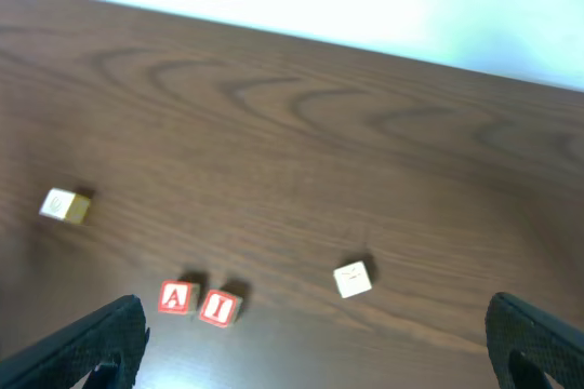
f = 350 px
Input: If the arm was aimed at the cube at [221, 306] but stopped at the block at [350, 276], on which side of its target did it miss, right or left?
Output: right
Input: When passing the cube at [221, 306] over to the block at [350, 276], does the object travel rightward in the photo?
Output: yes
